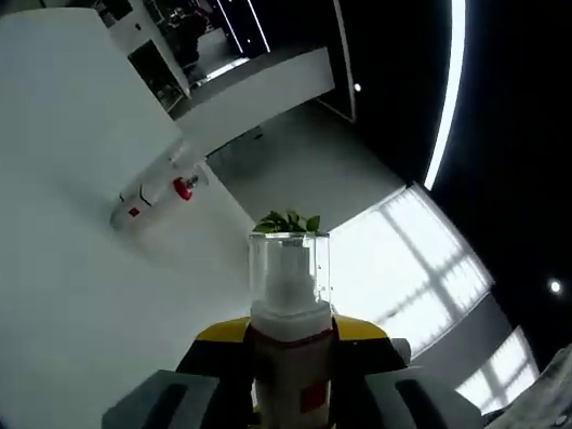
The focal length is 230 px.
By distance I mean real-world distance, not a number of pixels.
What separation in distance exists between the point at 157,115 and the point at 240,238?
2.226 ft

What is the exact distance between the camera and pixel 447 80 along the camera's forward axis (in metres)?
1.166

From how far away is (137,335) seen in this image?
8.74 inches

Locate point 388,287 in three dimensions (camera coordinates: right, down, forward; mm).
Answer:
(1103, 792, 2194)

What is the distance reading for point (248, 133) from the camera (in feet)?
12.263

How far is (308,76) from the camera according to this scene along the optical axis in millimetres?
2557

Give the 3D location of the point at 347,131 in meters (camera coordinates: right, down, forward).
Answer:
(0.968, -1.309, 3.338)

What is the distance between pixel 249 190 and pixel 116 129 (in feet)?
9.115

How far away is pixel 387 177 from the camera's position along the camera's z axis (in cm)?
280.5

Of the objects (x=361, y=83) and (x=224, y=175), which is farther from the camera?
(x=224, y=175)

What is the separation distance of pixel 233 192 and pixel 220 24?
14.475 feet

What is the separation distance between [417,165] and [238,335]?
3250 mm

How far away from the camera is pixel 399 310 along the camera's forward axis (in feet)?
6.705

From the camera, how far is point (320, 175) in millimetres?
3044

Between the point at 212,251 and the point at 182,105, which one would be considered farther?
the point at 182,105

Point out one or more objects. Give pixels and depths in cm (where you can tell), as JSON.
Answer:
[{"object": "clear cap", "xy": [289, 286]}, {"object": "white table", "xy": [51, 265]}, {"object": "potted plant", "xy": [287, 224], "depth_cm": 111.3}, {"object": "red-capped bottle", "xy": [183, 188], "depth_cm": 34.3}, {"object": "white tube", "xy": [140, 200], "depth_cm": 28.7}]

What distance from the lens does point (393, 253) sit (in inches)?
92.88

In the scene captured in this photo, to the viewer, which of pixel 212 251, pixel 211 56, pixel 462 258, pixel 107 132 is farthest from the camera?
pixel 211 56
